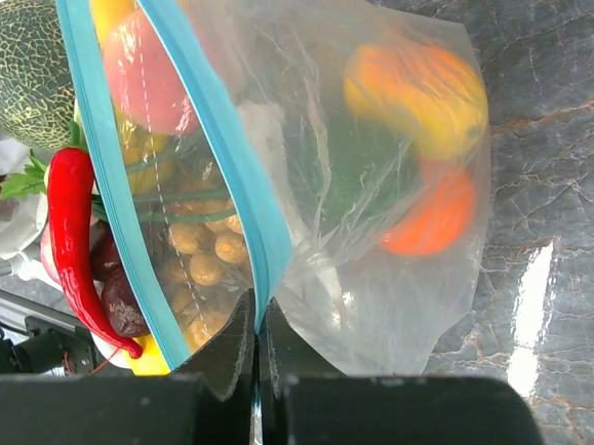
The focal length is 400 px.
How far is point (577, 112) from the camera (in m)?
0.253
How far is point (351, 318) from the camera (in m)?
0.316
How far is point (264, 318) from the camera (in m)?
0.116
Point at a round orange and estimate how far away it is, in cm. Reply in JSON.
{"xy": [437, 220], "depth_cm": 30.0}
